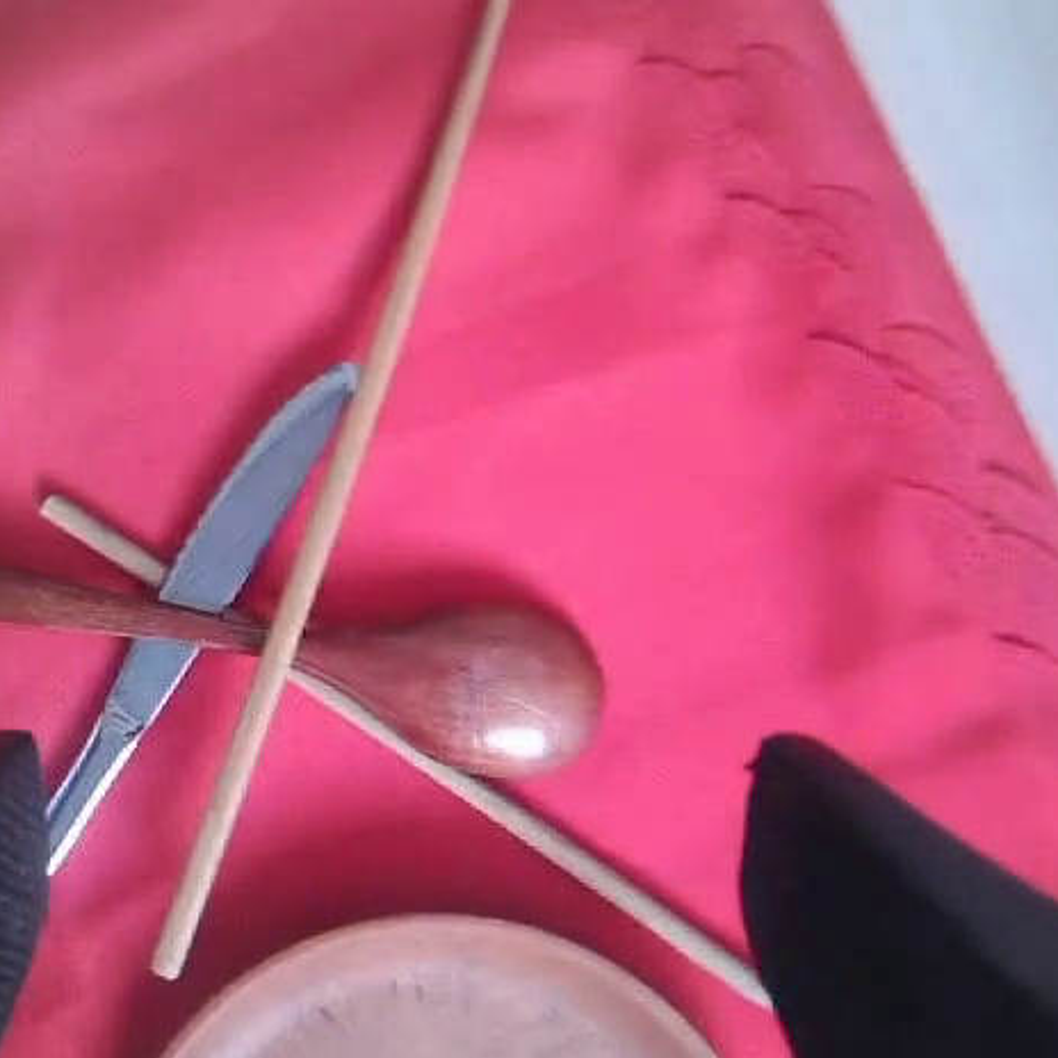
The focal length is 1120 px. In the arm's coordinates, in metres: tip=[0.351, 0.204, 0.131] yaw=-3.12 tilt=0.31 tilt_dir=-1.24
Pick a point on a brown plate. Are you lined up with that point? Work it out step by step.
Brown plate: pixel (413, 1004)
Going straight down, the gripper lands at: (438, 604)
Offset right in the image: about -0.003 m
Offset up in the image: about -0.090 m
Image right, in the arm's axes = (cos(yaw), sin(yaw)) = (cos(-3.12), sin(-3.12)) = (-1.000, -0.022)
Image up, in the arm's axes = (-sin(yaw), cos(yaw)) = (0.022, -1.000)
Move = offset right * image right + offset up * image up = -0.003 * (-1.000, -0.022) + (-0.090) * (0.022, -1.000) = (0.001, 0.090) m
New position = tip + move = (0.351, 0.204) + (0.001, 0.090) = (0.352, 0.294) m
Distance to move = sqrt(0.001^2 + 0.090^2) = 0.090 m
Lined up (within 0.02 m)? 0.090 >= 0.02, so no
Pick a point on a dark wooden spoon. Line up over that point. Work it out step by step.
Dark wooden spoon: pixel (495, 689)
Going straight down, the gripper lands at: (438, 604)
Offset right in the image: about 0.014 m
Offset up in the image: about -0.017 m
Image right, in the arm's axes = (cos(yaw), sin(yaw)) = (cos(-3.12), sin(-3.12)) = (-1.000, -0.022)
Image up, in the arm's axes = (-sin(yaw), cos(yaw)) = (0.022, -1.000)
Move = offset right * image right + offset up * image up = 0.014 * (-1.000, -0.022) + (-0.017) * (0.022, -1.000) = (-0.014, 0.017) m
New position = tip + move = (0.351, 0.204) + (-0.014, 0.017) = (0.337, 0.221) m
Distance to move = sqrt((-0.014)^2 + 0.017^2) = 0.022 m
Lined up to begin with (within 0.02 m)? 0.022 >= 0.02, so no
